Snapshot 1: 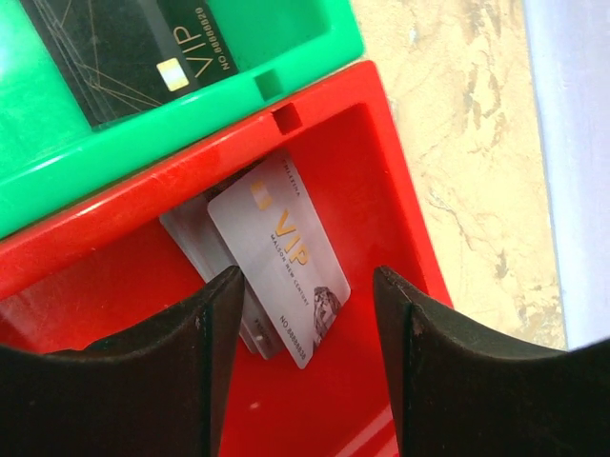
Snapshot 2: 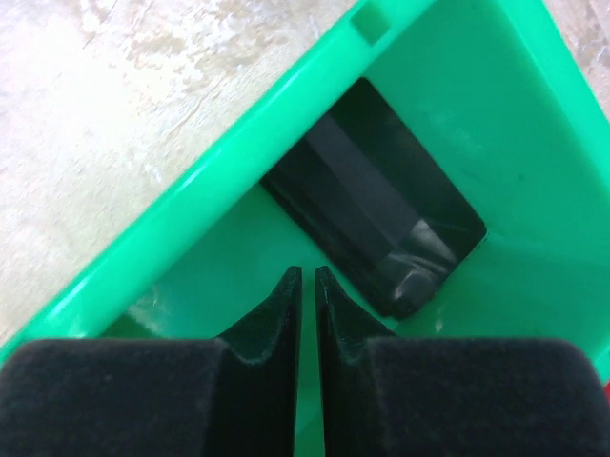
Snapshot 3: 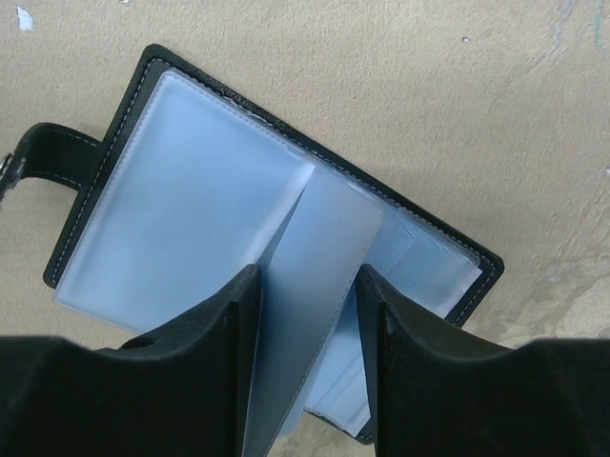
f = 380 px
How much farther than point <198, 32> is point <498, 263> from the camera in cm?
3.0

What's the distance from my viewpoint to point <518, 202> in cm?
15.2

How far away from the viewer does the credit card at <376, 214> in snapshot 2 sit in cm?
15.5

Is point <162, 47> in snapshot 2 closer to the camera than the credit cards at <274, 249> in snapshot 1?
yep

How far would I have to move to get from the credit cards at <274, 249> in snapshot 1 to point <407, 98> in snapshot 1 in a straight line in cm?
12.9

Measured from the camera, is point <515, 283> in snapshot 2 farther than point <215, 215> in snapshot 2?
yep

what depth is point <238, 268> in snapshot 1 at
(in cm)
13.9

